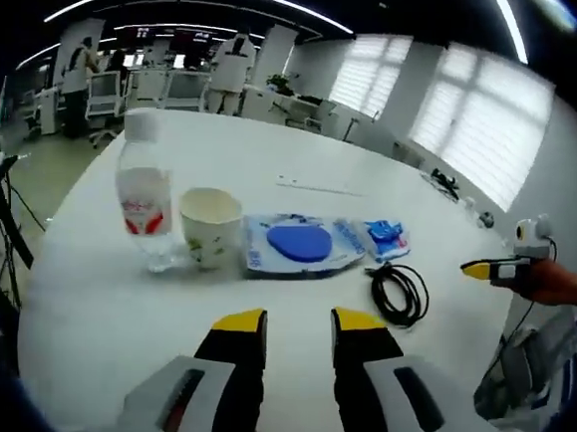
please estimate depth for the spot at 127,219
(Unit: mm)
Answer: 158mm
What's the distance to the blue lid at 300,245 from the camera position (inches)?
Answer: 12.4in
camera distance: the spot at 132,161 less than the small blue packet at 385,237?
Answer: yes
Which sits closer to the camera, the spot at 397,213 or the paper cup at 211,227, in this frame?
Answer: the paper cup at 211,227
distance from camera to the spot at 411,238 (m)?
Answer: 0.481m
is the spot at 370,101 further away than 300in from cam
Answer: no
